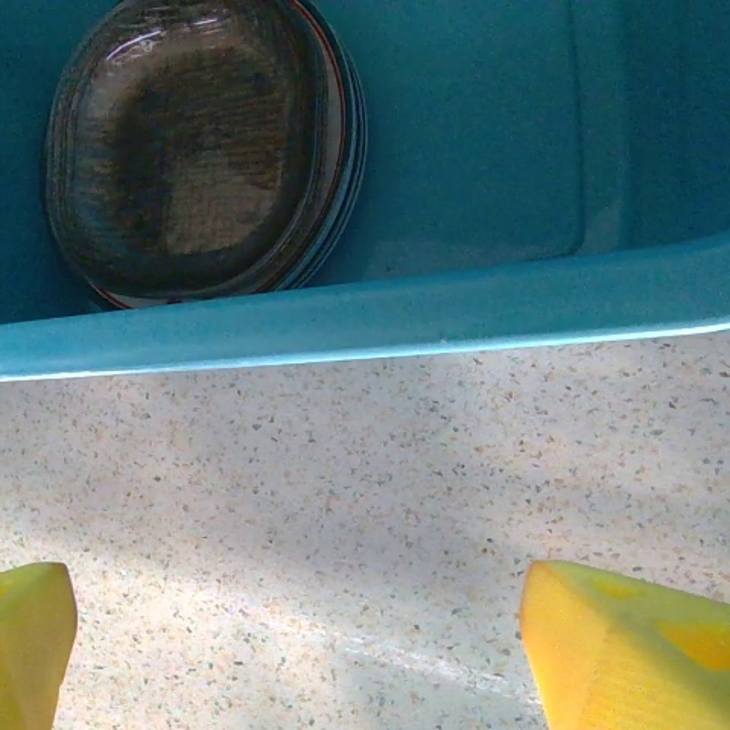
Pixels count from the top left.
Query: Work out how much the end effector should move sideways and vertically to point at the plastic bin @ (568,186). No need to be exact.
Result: right: 120 mm / up: 30 mm
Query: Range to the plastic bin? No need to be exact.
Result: around 258 mm
